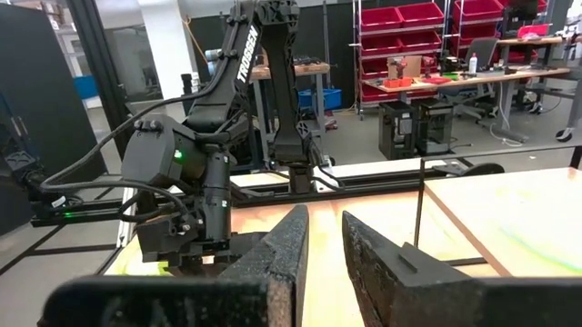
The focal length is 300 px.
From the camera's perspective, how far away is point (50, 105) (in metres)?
2.581

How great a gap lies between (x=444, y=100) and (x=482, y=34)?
1.581 meters

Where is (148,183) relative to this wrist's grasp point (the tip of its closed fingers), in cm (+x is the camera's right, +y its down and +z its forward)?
(-15.2, -0.1, 18.0)

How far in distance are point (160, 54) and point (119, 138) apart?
4238mm

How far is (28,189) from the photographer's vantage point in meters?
0.662

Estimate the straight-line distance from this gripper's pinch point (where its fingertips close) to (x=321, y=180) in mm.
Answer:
574

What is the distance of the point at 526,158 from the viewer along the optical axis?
2537mm

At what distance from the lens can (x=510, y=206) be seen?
1.029ft

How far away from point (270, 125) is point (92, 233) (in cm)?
176.3

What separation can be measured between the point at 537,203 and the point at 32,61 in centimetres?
340.5

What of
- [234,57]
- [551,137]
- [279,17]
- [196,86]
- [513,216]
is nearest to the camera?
[513,216]

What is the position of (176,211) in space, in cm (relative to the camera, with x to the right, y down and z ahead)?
(-12.2, 4.9, 31.1)

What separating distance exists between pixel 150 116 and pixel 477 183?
1.288ft

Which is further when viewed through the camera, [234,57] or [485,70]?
[485,70]

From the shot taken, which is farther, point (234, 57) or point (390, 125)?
point (390, 125)

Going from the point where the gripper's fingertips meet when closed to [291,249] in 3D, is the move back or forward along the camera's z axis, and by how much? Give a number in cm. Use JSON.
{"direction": "back", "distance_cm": 3.8}

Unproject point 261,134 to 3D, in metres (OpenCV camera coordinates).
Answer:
(-0.289, -0.283, 2.767)

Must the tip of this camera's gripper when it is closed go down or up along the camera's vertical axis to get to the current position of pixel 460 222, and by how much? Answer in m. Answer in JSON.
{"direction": "down", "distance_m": 0.041}

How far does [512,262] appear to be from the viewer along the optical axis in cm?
24.0

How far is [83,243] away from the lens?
2084 millimetres

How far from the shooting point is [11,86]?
2256mm

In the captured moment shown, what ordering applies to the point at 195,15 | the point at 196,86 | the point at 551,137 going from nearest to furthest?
the point at 196,86
the point at 551,137
the point at 195,15

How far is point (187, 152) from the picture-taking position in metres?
0.323

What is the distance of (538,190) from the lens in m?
0.337

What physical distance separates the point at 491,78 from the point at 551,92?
3.547 ft

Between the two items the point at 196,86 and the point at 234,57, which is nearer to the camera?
the point at 234,57

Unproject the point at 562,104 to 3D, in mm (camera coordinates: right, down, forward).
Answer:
(3198, -724, 3465)
